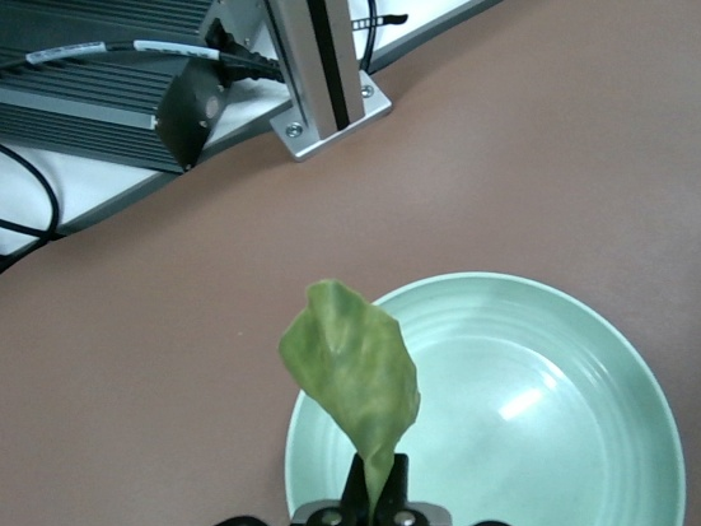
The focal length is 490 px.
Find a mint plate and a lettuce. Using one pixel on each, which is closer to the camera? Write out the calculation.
Mint plate: at (547, 433), depth ≈ 26.3 cm
Lettuce: at (353, 376), depth ≈ 13.7 cm
Comparison: 13.7 < 26.3
Closer: lettuce
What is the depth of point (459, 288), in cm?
28.4
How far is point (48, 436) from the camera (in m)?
0.279
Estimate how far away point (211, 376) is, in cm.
28.8
